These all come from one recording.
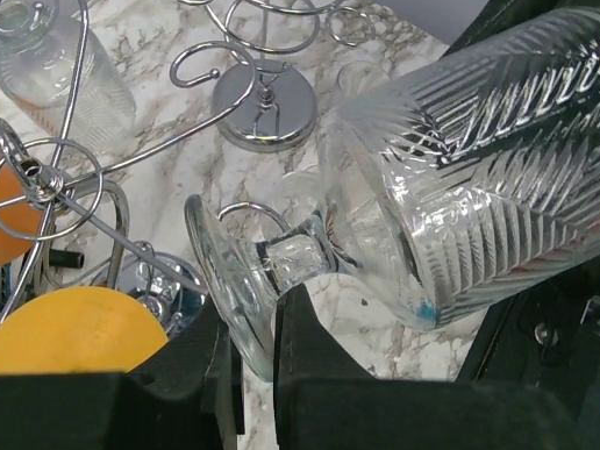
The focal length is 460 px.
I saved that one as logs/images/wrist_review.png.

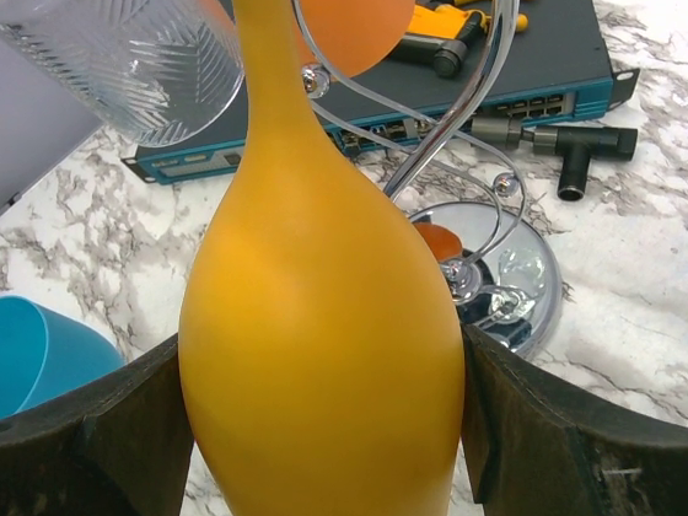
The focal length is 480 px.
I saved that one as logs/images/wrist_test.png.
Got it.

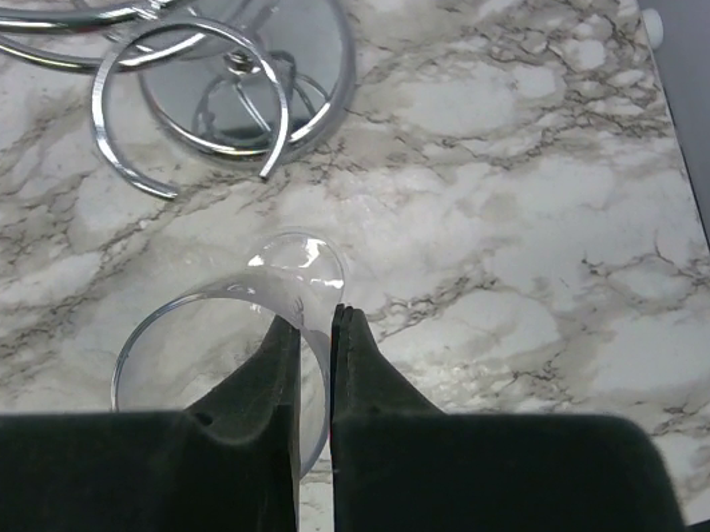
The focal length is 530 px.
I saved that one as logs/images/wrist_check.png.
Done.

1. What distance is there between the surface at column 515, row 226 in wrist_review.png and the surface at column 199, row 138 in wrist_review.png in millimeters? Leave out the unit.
556
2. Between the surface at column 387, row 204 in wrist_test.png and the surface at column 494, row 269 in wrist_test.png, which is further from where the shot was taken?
surface at column 494, row 269 in wrist_test.png
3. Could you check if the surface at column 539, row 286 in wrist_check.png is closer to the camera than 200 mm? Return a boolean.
False
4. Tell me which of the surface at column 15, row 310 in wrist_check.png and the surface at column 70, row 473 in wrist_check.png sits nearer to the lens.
surface at column 70, row 473 in wrist_check.png
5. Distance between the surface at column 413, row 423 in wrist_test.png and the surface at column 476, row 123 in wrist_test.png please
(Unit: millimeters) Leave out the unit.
353
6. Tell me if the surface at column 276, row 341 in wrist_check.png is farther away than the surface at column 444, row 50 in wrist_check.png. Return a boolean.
False
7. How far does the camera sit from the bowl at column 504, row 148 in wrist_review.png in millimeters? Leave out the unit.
100
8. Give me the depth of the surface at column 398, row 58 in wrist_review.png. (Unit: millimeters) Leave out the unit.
725
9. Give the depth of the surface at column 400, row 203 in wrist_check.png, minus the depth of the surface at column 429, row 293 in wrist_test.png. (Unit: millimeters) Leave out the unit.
263
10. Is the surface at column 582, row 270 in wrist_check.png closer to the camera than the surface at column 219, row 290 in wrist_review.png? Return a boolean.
False
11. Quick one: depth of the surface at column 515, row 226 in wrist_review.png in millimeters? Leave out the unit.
102
